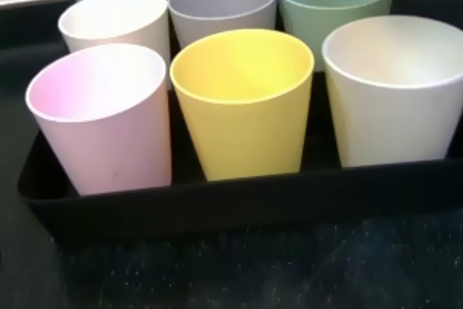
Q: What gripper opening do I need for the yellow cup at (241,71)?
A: about 0.064 metres
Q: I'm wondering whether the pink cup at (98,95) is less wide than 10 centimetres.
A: yes
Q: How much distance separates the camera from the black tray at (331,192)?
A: about 0.264 metres
